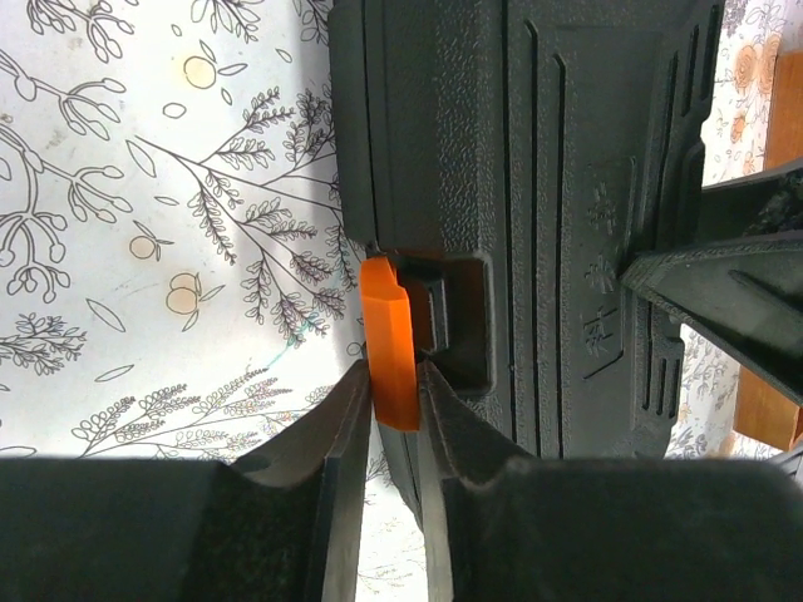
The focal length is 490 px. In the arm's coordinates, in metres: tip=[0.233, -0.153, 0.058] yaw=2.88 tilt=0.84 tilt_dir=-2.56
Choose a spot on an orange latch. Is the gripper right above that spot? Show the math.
Orange latch: at (385, 304)
Where the gripper would land: (319, 327)
Error right in the picture: about -0.011 m, after correcting for the viewing angle (in raw pixels, the point is right of the landing spot)
Error up in the picture: about 0.025 m
Picture right, in the arm's axes = (cos(yaw), sin(yaw)) = (cos(2.88), sin(2.88)) = (-0.966, 0.259)
Picture up, in the arm's axes = (-sin(yaw), cos(yaw)) = (-0.259, -0.966)
Move = error right * picture right + error up * picture up = -0.011 * (-0.966, 0.259) + 0.025 * (-0.259, -0.966) = (0.004, -0.027) m
New position = tip + move = (0.233, -0.153) + (0.004, -0.027) = (0.237, -0.180) m
Length of the move = sqrt(0.004^2 + (-0.027)^2) = 0.027 m
Lined up (within 0.02 m)? 0.027 >= 0.02, so no
